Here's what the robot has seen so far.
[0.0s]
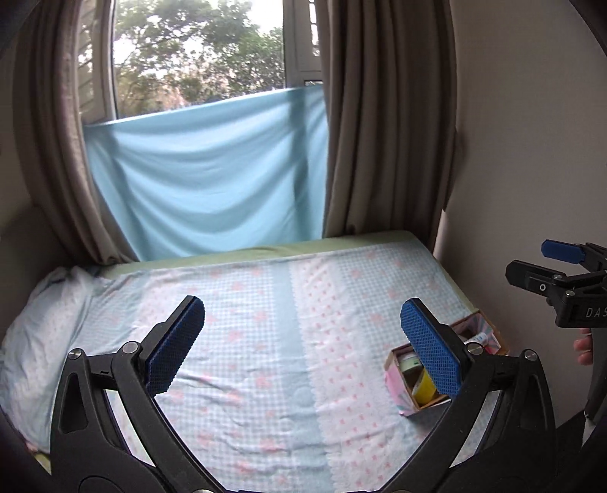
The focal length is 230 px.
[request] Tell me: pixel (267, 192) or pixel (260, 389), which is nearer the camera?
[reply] pixel (260, 389)
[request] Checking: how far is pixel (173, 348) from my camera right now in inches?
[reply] 2.9
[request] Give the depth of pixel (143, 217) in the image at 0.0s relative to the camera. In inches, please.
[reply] 40.5
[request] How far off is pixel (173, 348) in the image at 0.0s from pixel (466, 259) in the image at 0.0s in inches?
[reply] 43.4
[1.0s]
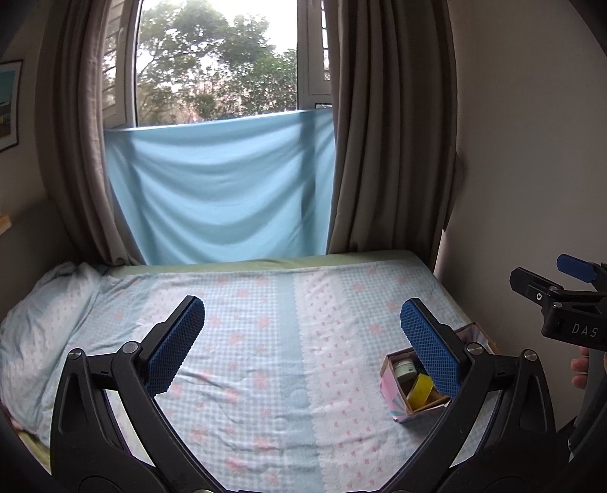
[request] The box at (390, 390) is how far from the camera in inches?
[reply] 17.3
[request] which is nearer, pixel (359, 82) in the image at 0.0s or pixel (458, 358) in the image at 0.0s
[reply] pixel (458, 358) in the image at 0.0s
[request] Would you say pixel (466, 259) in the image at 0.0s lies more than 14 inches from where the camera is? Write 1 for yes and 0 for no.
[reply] 1
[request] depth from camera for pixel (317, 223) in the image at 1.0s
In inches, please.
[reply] 47.6
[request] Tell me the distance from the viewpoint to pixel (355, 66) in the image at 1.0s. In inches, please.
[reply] 27.7
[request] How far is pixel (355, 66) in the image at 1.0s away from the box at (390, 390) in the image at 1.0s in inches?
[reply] 41.0
